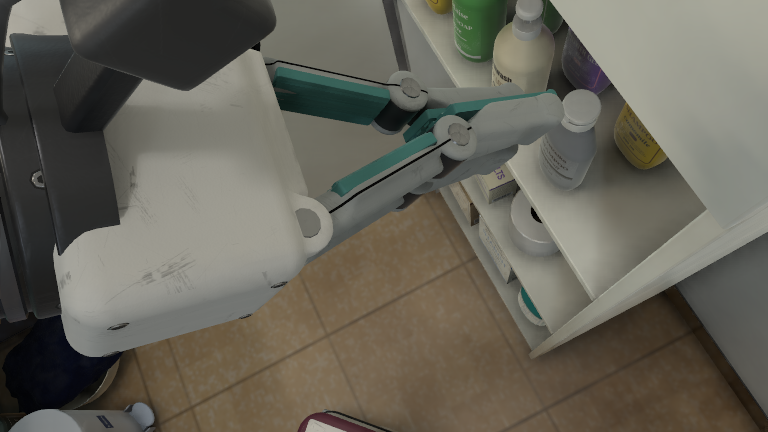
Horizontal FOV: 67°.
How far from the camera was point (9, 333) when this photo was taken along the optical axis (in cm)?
157.7

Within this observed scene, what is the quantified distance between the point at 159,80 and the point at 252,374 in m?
1.473

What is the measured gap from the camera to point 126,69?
0.091 m

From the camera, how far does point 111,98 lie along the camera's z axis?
10.7 cm

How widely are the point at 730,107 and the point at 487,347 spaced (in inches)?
49.15

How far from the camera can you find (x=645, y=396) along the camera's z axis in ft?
4.332

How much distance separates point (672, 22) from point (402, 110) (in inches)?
4.62

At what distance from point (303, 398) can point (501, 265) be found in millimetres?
596

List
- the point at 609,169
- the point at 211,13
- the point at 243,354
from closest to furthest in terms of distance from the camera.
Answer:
1. the point at 211,13
2. the point at 609,169
3. the point at 243,354

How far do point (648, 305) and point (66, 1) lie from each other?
1.479 meters

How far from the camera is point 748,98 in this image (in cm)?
20.5

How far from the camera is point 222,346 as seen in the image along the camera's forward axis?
1508 mm

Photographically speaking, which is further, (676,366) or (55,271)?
(676,366)

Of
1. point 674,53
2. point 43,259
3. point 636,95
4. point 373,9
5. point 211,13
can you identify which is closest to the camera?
point 211,13

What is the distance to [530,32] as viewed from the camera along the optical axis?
53.4 centimetres

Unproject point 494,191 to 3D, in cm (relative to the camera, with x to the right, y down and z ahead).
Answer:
(18.5, -4.1, 96.6)

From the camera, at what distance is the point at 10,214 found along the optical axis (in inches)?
4.40

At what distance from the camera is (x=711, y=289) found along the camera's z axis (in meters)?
1.161

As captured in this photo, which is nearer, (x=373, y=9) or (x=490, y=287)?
(x=373, y=9)

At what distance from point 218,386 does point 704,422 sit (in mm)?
1154

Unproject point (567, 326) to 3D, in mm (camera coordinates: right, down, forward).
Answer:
(252, 152, 792)

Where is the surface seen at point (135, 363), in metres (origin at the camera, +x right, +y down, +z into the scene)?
(-0.659, 0.391, 1.531)
